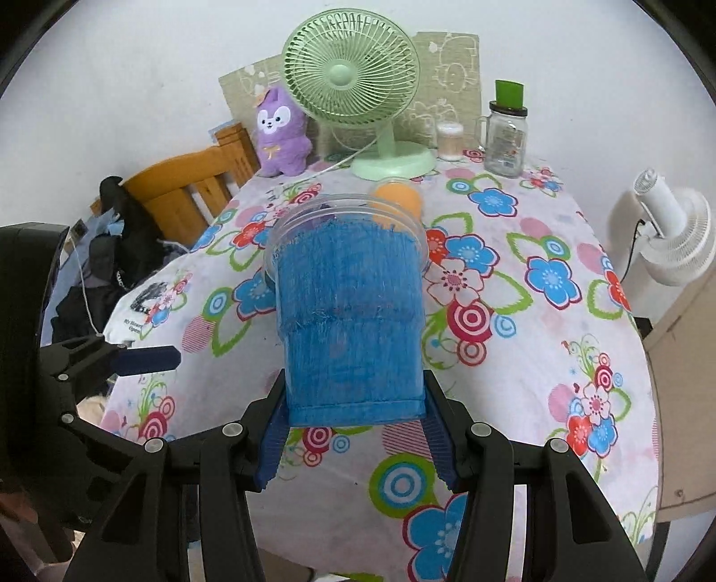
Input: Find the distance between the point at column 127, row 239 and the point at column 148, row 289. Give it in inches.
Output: 13.4 in
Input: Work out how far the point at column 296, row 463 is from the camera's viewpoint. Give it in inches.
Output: 8.2 in
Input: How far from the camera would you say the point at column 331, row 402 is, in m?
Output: 0.081 m
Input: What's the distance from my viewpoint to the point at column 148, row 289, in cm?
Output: 56.2 cm
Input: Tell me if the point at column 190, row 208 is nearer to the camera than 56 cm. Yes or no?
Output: no
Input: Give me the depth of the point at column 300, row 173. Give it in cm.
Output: 55.7 cm
